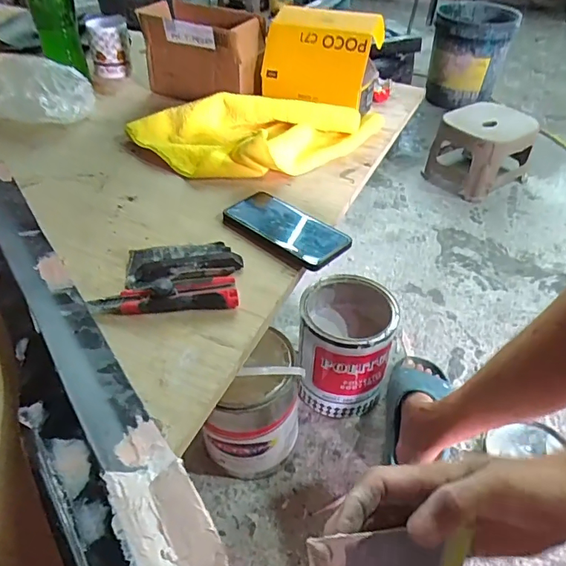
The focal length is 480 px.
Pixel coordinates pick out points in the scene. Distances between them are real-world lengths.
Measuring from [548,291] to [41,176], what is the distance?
1.080 m

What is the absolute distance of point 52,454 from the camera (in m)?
0.366

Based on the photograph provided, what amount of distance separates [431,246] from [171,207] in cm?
81.7

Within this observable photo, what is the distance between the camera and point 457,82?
1.846 metres

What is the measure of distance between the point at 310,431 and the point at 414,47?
1.377 meters

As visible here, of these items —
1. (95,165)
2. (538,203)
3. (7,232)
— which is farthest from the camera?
(538,203)

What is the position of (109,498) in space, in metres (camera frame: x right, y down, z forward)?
(-0.122, 0.152, 0.339)

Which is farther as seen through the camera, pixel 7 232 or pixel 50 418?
pixel 7 232

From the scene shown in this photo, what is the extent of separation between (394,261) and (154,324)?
0.833m

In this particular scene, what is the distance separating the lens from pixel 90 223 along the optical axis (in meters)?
0.626

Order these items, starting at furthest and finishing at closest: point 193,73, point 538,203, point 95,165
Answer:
1. point 538,203
2. point 193,73
3. point 95,165

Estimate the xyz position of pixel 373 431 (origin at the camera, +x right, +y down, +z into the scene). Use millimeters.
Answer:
(162, 266, 865)

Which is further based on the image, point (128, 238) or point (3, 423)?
point (128, 238)

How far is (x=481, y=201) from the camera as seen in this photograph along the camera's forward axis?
139.1 centimetres

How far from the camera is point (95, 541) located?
1.046 feet

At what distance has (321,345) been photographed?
76.7cm

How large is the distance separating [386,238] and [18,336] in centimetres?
100.0

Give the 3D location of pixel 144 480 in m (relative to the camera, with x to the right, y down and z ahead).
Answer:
(-0.103, 0.148, 0.359)

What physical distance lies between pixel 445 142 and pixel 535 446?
3.246 feet

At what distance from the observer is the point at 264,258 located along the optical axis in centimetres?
58.6

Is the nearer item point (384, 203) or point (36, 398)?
point (36, 398)

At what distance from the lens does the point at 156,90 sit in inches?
39.29

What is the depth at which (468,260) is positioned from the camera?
3.989ft
